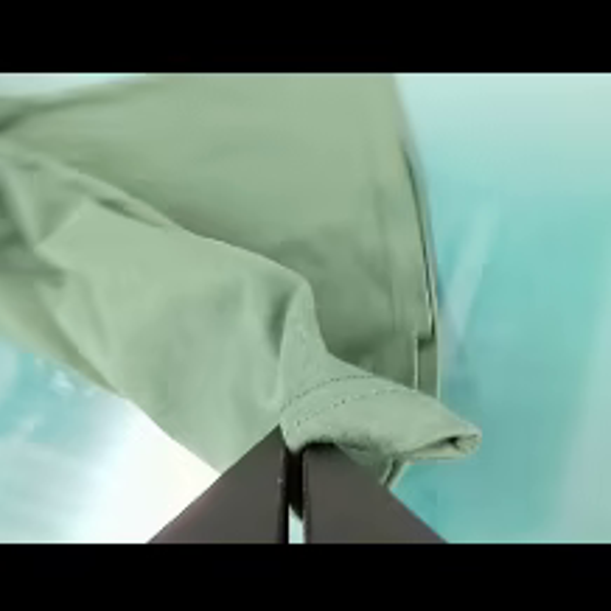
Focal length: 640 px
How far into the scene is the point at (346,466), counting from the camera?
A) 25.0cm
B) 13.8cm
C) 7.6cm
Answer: B) 13.8cm
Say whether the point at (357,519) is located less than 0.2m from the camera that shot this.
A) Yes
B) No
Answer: A) Yes
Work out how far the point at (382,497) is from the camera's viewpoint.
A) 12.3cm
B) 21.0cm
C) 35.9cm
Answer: A) 12.3cm
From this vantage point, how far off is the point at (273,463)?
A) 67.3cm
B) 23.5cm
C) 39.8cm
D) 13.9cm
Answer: D) 13.9cm
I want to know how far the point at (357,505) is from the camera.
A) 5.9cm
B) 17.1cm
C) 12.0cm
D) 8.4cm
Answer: C) 12.0cm
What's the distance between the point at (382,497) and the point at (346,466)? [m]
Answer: 0.017m
